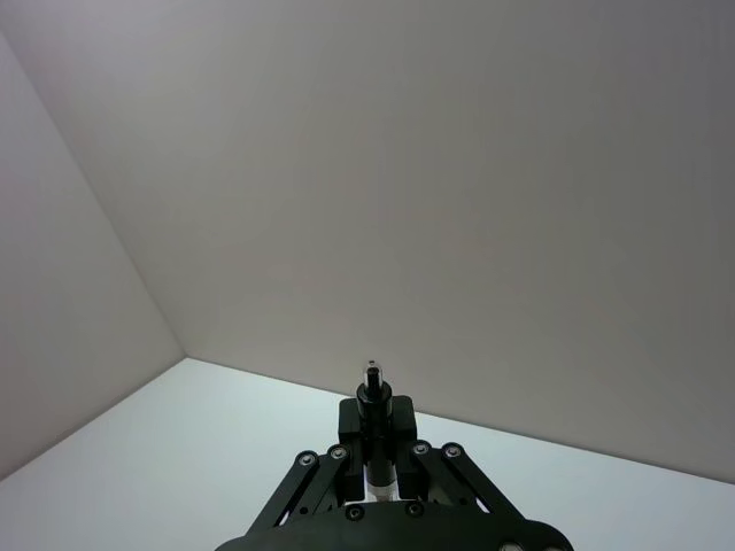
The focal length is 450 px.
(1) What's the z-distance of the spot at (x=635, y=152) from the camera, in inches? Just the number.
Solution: 10.7
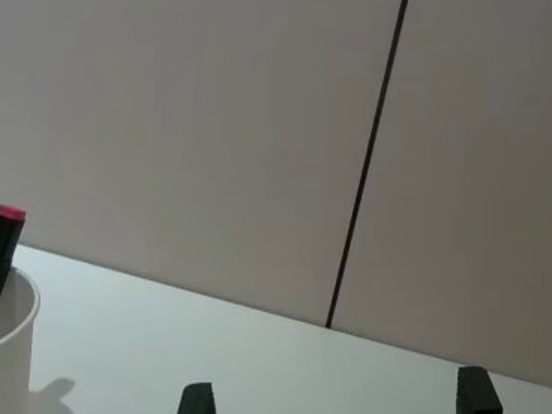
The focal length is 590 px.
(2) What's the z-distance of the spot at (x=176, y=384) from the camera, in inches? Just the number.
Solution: 17.3
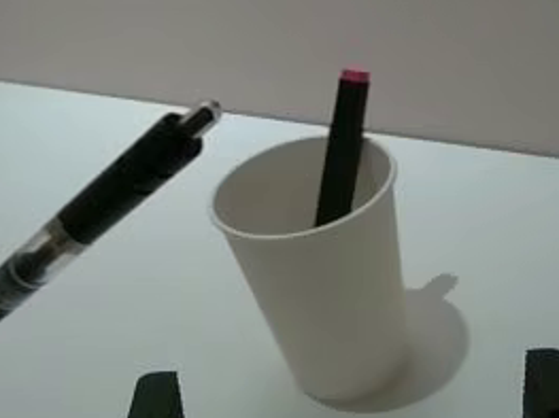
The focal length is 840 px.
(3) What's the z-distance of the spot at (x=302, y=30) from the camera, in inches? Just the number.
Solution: 25.0
